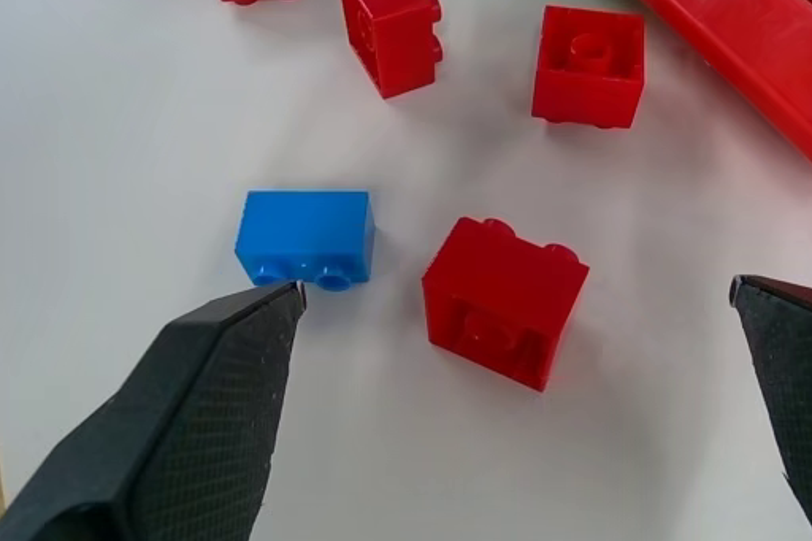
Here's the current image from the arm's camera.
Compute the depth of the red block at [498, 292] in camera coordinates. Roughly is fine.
Its depth is about 0.14 m.
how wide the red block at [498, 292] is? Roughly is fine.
The red block at [498, 292]: about 0.03 m.
